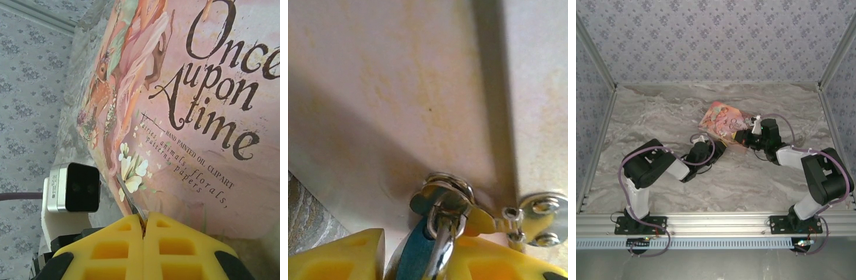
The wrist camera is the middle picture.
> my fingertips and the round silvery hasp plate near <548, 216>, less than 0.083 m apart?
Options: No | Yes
Yes
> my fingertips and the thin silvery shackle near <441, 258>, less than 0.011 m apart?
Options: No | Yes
No
